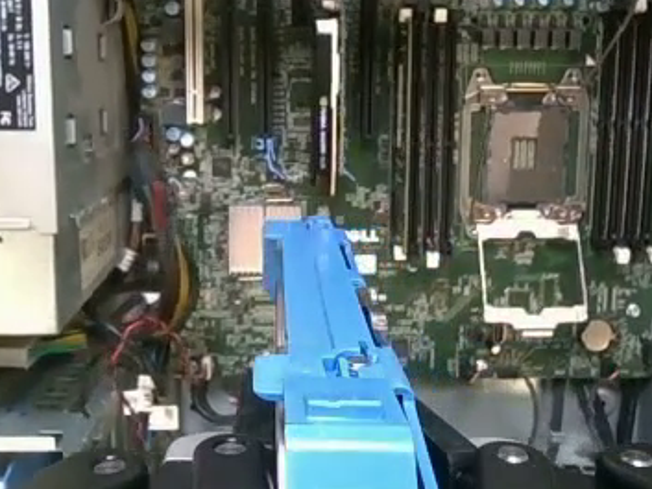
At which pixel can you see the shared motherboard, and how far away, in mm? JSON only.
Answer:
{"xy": [418, 96], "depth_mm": 435}

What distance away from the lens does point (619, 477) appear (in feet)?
0.377

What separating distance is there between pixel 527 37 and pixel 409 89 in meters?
0.076

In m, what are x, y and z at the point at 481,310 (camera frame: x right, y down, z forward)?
(0.096, 0.041, 0.474)

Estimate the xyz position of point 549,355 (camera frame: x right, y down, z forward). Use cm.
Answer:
(14.1, 6.9, 48.4)

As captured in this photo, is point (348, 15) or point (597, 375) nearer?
point (348, 15)

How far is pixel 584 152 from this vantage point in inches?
17.89

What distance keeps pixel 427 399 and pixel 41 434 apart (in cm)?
25.5

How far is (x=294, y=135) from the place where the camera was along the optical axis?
1.438 ft

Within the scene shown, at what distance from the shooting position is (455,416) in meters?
0.498

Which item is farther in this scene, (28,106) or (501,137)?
(501,137)

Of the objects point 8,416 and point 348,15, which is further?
point 348,15

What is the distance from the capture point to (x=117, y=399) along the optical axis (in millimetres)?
402

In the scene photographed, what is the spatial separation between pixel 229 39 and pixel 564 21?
199 mm

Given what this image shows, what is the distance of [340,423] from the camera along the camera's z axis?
0.125 m

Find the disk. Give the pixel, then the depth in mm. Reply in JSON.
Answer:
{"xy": [342, 410], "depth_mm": 129}

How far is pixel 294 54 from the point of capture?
42.7 cm

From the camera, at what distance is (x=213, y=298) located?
0.457 m

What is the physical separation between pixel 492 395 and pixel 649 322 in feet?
0.359
